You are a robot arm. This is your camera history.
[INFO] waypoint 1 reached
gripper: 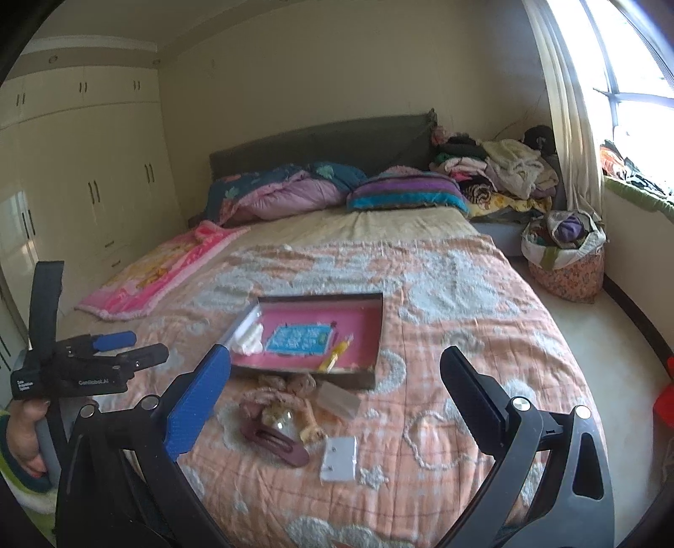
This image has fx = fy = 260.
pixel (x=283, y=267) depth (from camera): 2.6 ft.
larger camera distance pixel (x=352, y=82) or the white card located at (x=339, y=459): Pixel (x=352, y=82).
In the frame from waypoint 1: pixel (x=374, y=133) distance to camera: 6.3 ft.
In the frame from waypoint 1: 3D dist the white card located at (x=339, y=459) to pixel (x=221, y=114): 9.7 ft.
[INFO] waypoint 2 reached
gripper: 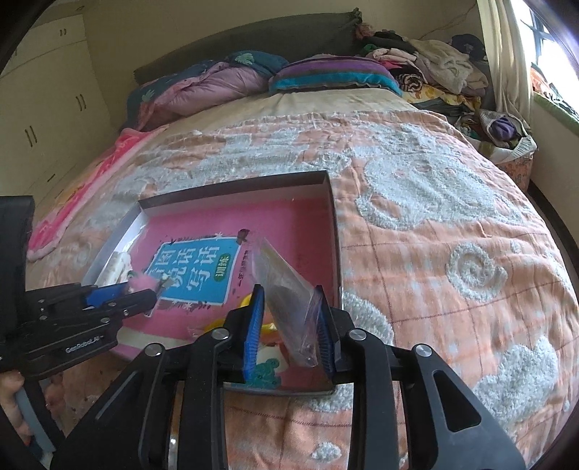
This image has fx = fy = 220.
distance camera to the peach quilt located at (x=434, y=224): 0.7 ft.
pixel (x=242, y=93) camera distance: 3.3 ft.
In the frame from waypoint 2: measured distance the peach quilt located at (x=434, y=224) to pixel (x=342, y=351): 0.7 ft.
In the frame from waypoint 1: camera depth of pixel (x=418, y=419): 1.0 ft.
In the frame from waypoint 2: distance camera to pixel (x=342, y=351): 0.2 ft.
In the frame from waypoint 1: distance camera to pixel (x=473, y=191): 4.6 ft.
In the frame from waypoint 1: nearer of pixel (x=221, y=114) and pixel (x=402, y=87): Pixel (x=402, y=87).
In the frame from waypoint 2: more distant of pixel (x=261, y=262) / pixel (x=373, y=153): Pixel (x=373, y=153).
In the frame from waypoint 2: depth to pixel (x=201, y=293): 0.7 ft.
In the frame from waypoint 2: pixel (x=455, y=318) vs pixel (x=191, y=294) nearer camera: Pixel (x=455, y=318).
